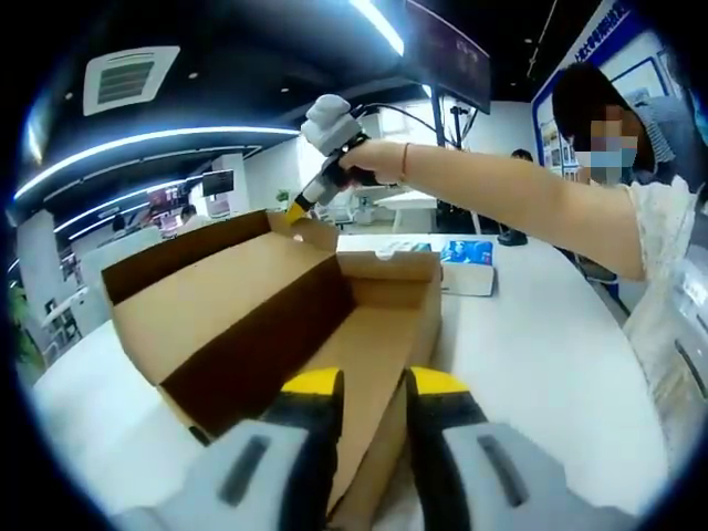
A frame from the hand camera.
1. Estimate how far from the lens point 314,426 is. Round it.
Point 314,426 sits about 0.06 m away.
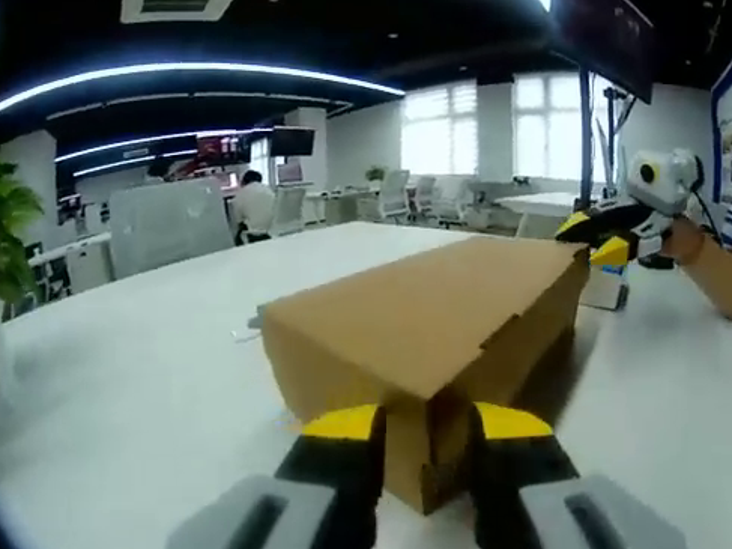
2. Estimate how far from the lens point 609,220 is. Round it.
Point 609,220 sits about 0.28 m away.
